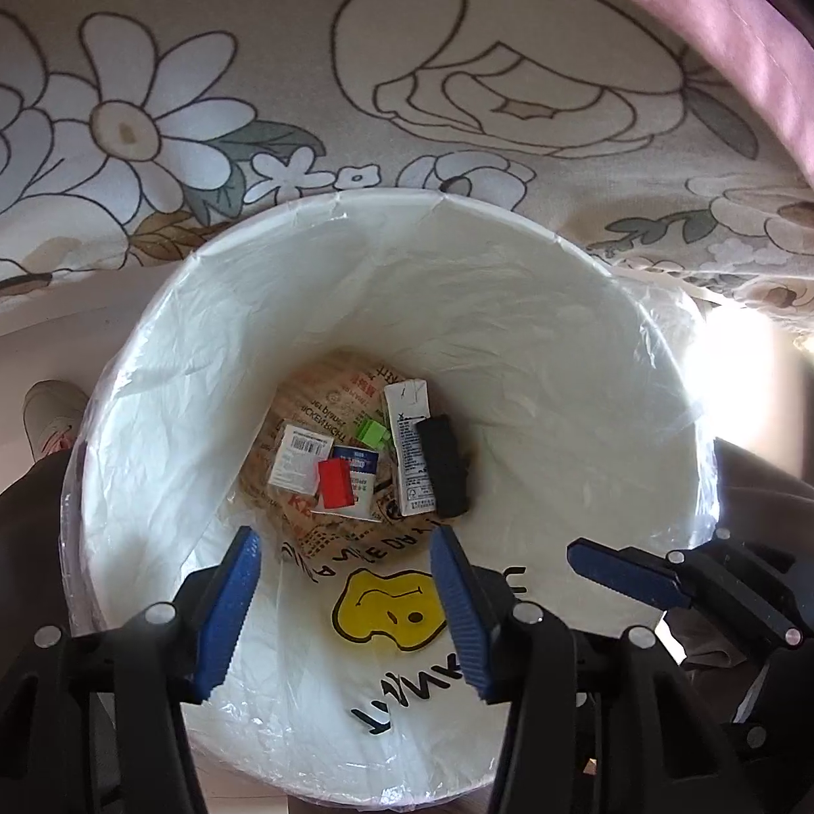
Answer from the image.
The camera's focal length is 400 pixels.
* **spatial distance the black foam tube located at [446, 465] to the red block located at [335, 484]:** 0.098 m
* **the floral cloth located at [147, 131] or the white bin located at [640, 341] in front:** the floral cloth
